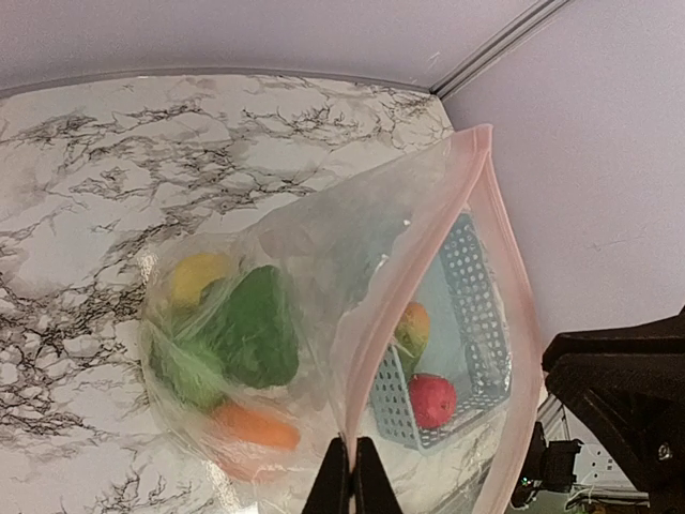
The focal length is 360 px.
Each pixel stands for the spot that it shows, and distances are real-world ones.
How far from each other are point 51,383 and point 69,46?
397 millimetres

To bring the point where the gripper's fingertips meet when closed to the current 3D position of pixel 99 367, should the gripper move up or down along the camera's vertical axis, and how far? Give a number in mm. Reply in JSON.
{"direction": "down", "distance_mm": 50}

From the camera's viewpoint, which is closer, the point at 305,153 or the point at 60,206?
the point at 60,206

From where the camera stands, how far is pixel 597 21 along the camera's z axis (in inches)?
17.64

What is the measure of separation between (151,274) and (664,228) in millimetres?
762

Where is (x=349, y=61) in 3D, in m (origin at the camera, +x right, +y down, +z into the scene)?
(0.001, -0.362, 0.578)

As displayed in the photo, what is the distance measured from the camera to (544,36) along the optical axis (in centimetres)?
54.2

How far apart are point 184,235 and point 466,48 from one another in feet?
2.097

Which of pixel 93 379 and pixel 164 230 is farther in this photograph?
pixel 164 230

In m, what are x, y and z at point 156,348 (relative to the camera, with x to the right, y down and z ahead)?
(-0.192, 0.084, 0.319)

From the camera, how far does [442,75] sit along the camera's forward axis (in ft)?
2.314

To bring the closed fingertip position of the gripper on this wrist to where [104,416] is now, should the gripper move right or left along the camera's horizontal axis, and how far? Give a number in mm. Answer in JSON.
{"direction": "left", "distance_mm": 241}

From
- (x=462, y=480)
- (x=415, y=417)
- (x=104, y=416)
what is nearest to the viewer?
(x=104, y=416)

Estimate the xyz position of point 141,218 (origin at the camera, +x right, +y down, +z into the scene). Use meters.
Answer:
(-0.229, -0.050, 0.353)

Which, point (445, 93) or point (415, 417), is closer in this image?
point (415, 417)

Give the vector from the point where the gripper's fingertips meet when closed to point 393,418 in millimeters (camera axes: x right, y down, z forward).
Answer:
(54, 139, 328)

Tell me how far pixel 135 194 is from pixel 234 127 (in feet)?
0.539

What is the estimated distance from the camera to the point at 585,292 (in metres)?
0.602

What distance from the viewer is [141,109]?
38.1cm

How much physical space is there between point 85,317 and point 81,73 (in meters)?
0.329

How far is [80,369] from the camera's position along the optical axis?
27.8 centimetres

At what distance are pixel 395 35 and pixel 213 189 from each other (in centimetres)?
41.2

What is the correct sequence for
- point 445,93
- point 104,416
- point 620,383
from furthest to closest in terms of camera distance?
1. point 445,93
2. point 104,416
3. point 620,383

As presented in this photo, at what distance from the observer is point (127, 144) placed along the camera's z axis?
1.189 feet

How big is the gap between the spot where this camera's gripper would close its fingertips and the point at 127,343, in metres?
0.315

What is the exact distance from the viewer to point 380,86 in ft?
2.087

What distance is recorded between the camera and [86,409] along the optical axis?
0.269 metres
